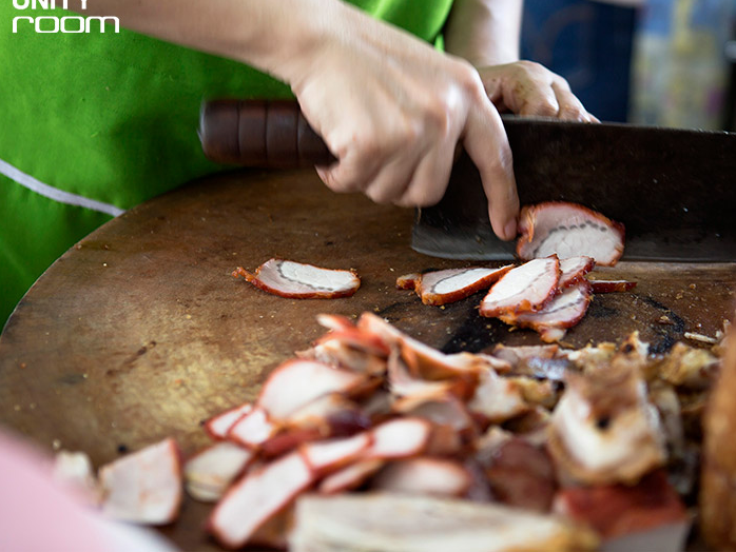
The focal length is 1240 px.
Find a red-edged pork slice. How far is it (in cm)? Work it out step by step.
Pixel: (301, 279)
Edges: (233, 273), (361, 283)
Apparent size = sqrt((361 - 233)^2 + (283 - 273)^2) = 128 px
Actual size: about 7.0 cm
Distance from the camera = focal length * actual size / apparent size = 1240 * 7.0 / 128 = 67.8 cm
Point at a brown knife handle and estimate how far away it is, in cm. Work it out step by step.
Pixel: (260, 135)
Edges: (200, 123), (328, 148)
Apparent size = sqrt((328 - 200)^2 + (148 - 123)^2) = 130 px
Actual size: about 7.1 cm
Distance from the camera = focal length * actual size / apparent size = 1240 * 7.1 / 130 = 67.7 cm
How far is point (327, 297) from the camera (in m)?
0.67
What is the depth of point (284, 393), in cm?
56.3
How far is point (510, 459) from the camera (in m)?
0.52
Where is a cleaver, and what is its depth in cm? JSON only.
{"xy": [570, 168], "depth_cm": 70.3}
